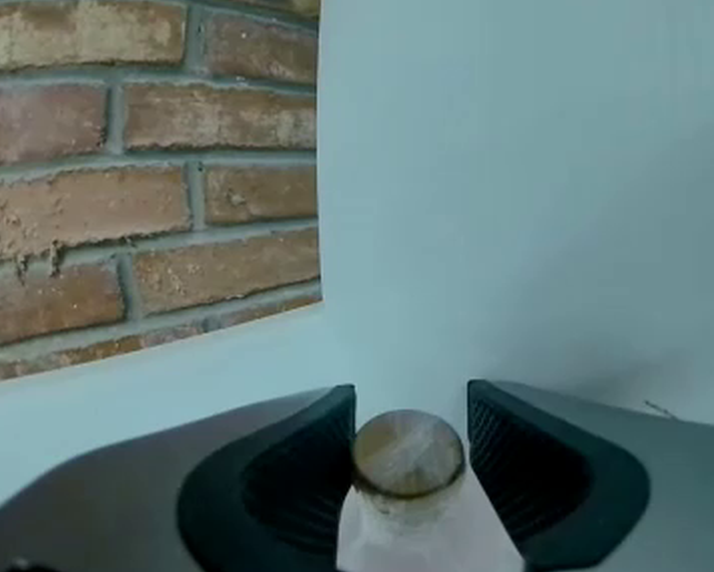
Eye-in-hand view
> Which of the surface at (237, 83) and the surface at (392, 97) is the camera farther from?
The surface at (237, 83) sits farther back.
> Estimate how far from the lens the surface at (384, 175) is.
It's 130 millimetres away.
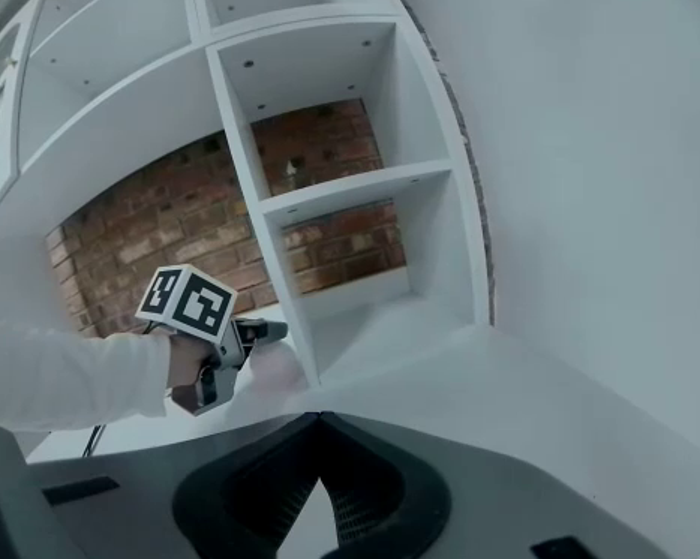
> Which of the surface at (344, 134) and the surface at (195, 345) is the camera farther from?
The surface at (344, 134) sits farther back.
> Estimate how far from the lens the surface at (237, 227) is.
It's 514 millimetres away.
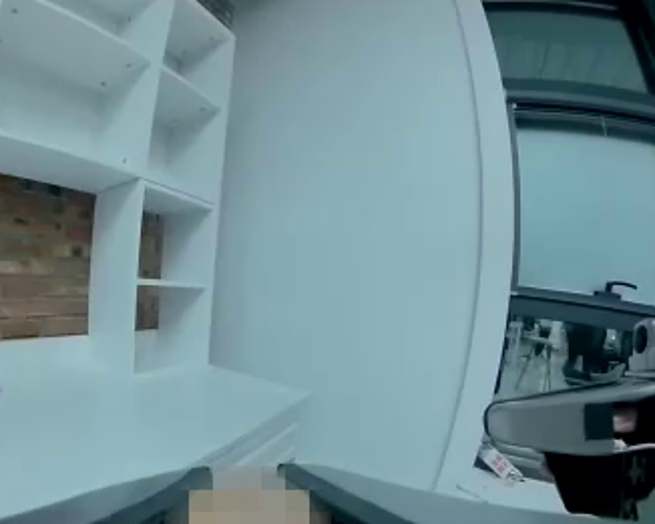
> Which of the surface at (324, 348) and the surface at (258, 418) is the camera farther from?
The surface at (324, 348) sits farther back.
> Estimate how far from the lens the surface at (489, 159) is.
It's 958 millimetres away.
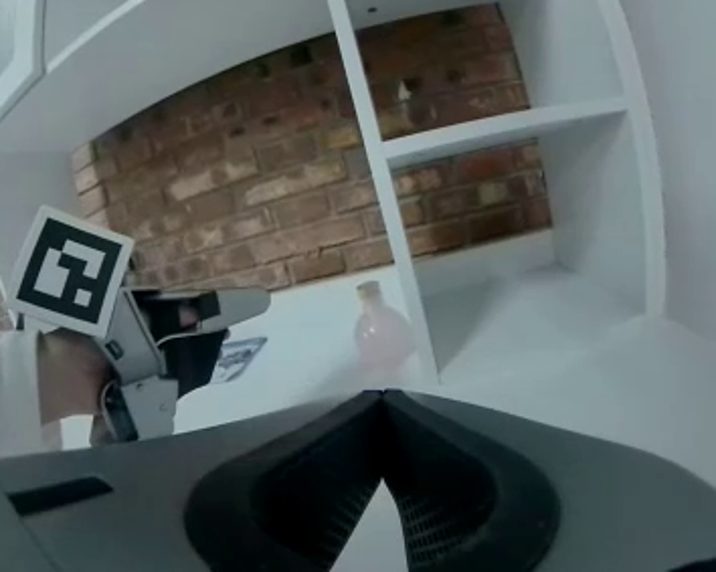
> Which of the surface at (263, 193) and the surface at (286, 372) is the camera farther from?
The surface at (263, 193) sits farther back.
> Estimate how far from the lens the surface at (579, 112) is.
It's 209 millimetres away.
